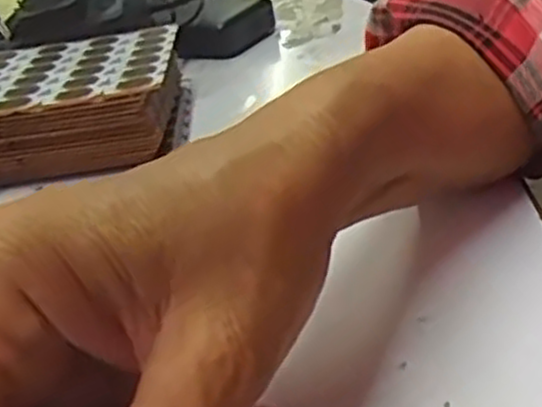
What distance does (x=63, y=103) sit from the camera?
0.383m

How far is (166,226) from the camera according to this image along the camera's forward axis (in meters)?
0.173

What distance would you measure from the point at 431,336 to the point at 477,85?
0.308 feet

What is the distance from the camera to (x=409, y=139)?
0.245 meters

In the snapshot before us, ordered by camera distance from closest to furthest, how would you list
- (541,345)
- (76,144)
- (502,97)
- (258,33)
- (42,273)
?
(42,273) < (541,345) < (502,97) < (76,144) < (258,33)

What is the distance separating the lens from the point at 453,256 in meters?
0.287

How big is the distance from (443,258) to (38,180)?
21.6cm

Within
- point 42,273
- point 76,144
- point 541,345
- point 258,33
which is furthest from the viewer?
point 258,33

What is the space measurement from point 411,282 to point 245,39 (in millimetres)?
317

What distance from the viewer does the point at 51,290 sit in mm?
164

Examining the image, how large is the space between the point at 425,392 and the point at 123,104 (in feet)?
0.714

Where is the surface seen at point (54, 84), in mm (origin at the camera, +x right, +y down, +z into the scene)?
(-111, -62, 410)

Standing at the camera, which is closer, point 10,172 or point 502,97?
point 502,97

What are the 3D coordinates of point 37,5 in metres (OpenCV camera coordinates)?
(-0.141, -0.121, 0.485)

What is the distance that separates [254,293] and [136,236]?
0.029 meters

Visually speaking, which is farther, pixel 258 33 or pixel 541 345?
pixel 258 33

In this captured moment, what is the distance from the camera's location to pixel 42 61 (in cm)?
45.2

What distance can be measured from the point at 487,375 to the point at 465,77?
0.107 m

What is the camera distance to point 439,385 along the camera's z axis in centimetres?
23.0

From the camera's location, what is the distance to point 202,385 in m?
0.168

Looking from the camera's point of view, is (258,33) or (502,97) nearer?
(502,97)

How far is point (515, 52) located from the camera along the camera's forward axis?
0.288 metres

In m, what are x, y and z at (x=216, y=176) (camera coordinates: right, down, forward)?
(-0.013, -0.006, 0.185)
